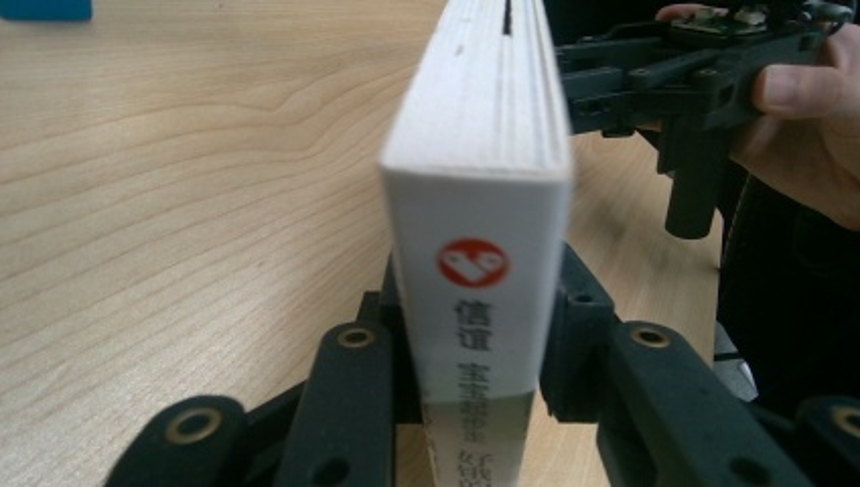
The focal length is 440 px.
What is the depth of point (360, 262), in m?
0.169
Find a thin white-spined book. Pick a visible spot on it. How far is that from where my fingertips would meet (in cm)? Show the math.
Where the fingertips would meet: pixel (471, 268), depth ~ 11.2 cm
Thin white-spined book: pixel (475, 155), depth ~ 4.9 cm
Forward = object depth - fingertip depth = 4.9 - 11.2 = -6.3 cm
Right of the fingertips ~ -0.5 cm
Down from the fingertips ~ -1.6 cm
Distance = sqrt(forward**2 + right**2 + down**2) = sqrt((-6.3)**2 + (-0.5)**2 + (-1.6)**2) = 6.5 cm
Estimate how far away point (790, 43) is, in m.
0.169
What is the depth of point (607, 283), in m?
0.252
